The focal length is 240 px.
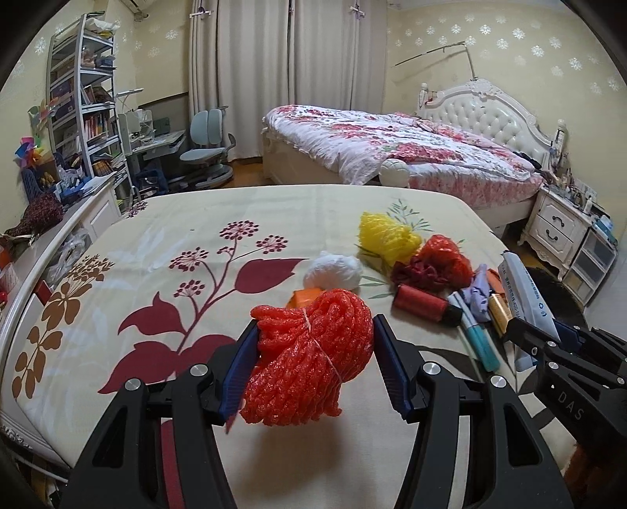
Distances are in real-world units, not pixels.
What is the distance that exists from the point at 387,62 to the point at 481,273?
3659mm

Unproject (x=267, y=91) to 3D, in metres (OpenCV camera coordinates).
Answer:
(-0.551, -1.987, 2.215)

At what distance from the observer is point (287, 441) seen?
13.1cm

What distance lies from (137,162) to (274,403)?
222.6cm

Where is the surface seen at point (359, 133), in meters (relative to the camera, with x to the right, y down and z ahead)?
(0.198, -0.577, 0.945)

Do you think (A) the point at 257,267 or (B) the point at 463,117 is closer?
(A) the point at 257,267

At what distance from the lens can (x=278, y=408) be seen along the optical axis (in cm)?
8.5

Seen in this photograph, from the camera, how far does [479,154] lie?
110.4 centimetres

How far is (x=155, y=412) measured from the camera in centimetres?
5.6

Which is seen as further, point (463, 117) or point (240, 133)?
point (240, 133)

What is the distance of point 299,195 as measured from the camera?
43.0 centimetres

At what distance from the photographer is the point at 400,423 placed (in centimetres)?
13.9

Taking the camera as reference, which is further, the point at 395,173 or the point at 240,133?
the point at 240,133

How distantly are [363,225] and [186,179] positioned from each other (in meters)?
2.544

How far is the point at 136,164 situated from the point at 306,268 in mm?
2087

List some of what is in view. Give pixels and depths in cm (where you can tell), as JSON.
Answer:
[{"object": "table", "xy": [196, 219], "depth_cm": 36.3}, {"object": "bed", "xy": [392, 153], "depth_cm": 70.2}, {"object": "red foam net", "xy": [310, 360]}, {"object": "teal tube", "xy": [476, 341], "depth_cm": 18.1}, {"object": "bookshelf", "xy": [82, 106]}]

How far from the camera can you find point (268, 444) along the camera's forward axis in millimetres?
128

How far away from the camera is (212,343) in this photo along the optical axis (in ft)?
0.628
